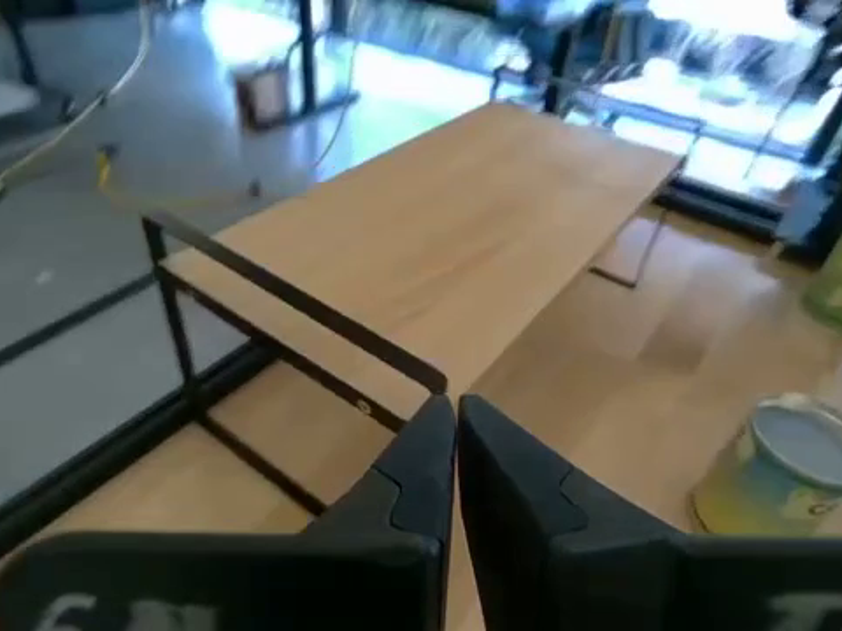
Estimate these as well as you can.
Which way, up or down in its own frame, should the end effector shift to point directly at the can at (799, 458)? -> You'd move down.
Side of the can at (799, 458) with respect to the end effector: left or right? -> Right, I think.
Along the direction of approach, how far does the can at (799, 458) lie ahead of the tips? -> Around 6.9 inches to go.
